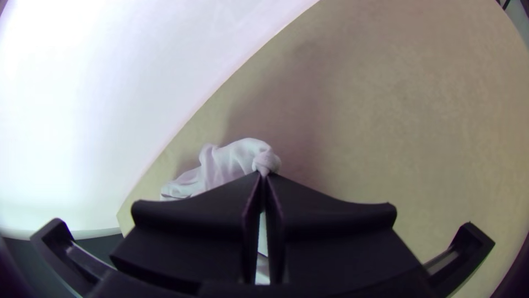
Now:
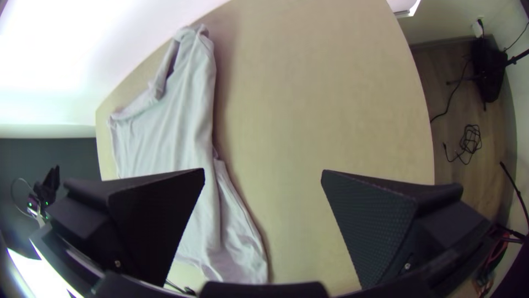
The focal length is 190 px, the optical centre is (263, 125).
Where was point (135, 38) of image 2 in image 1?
[139, 117]
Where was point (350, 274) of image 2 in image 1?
out of view
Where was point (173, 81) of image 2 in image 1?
hidden
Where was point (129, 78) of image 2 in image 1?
[149, 178]
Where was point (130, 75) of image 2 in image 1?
[149, 175]
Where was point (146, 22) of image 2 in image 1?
[152, 83]
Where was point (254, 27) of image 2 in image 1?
[388, 44]
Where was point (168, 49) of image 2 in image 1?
[206, 124]
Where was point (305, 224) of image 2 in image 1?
out of view
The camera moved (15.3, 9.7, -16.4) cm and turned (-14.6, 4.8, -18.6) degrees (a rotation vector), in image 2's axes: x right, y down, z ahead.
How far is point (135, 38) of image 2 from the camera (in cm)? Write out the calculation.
Match in image 1: (139, 117)
Lens distortion: too large to triangulate
Depth by eye ≈ 38.2 cm
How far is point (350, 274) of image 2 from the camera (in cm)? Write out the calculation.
Match in image 1: out of view, so can't triangulate
Depth by eye ≈ 22.2 cm
